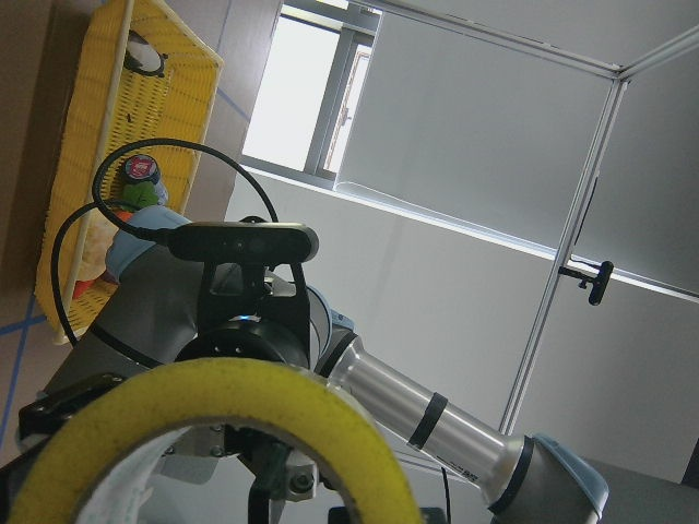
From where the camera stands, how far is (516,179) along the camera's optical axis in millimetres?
2291

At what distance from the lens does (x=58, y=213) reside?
54.7cm

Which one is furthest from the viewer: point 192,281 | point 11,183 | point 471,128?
point 471,128

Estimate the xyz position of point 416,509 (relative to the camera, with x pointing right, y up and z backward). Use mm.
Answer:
(16, -60, -123)

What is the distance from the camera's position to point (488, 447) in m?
0.635

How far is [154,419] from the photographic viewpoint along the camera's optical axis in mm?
123

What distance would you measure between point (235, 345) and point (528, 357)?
46.83 inches

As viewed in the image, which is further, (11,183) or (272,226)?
(11,183)

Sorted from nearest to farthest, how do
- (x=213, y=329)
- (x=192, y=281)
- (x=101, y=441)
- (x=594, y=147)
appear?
(x=101, y=441) < (x=213, y=329) < (x=192, y=281) < (x=594, y=147)

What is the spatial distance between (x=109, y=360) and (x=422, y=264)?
2.030 metres

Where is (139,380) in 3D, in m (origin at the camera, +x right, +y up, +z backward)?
(-0.053, -0.029, -0.127)

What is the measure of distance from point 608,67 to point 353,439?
1436 millimetres

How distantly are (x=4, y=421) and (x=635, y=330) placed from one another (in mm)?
2422

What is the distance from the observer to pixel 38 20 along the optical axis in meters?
0.462

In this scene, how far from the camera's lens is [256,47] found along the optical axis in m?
1.178

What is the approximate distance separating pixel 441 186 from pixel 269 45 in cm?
122.7

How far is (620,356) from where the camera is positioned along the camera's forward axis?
7.651 feet

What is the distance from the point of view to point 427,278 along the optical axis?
2329 millimetres

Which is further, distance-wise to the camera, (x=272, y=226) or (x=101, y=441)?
(x=272, y=226)

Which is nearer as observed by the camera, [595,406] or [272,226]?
[272,226]

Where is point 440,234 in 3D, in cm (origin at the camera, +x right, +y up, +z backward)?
(41.2, 13.6, -229.3)

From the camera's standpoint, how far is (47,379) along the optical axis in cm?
66.5

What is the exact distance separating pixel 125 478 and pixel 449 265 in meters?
2.239
